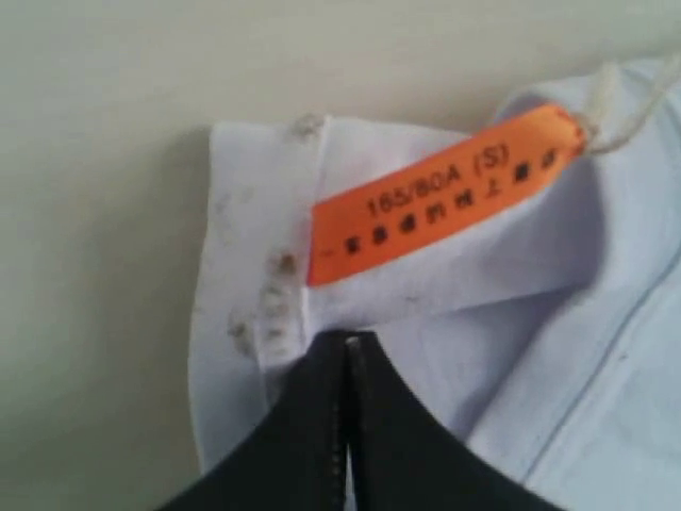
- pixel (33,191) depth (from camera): 0.115 m.
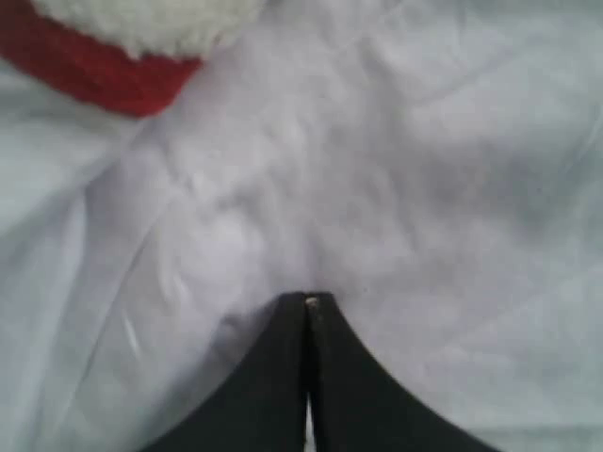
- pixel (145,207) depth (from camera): 0.113 m.
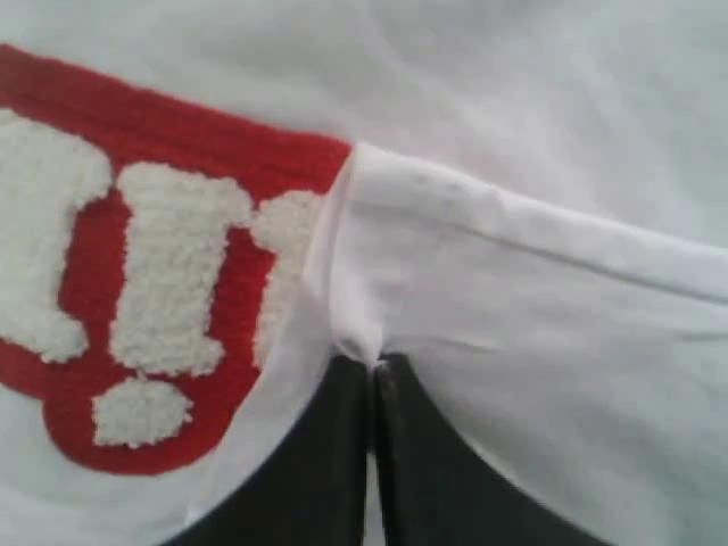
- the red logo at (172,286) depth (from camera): 0.113 m.
